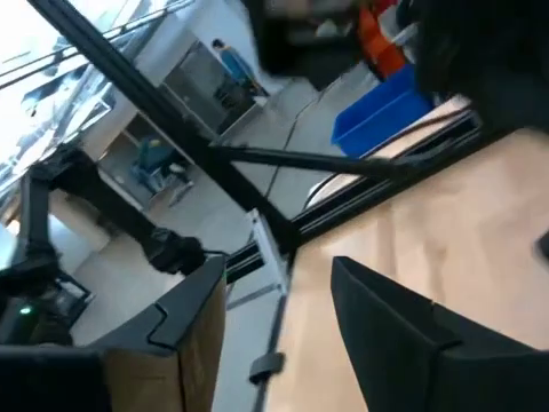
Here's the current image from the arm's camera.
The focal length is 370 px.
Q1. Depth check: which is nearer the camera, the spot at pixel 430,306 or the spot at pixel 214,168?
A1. the spot at pixel 430,306

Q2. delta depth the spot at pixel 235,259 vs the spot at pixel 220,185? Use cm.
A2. 16.6 cm

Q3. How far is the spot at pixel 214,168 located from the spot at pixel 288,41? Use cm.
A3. 48.4 cm

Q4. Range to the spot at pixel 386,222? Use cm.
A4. 53.2 cm

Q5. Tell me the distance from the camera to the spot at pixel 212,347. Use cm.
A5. 8.1 cm

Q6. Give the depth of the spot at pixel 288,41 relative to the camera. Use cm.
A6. 12.0 cm

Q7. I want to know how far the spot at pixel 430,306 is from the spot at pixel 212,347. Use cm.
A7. 4.6 cm

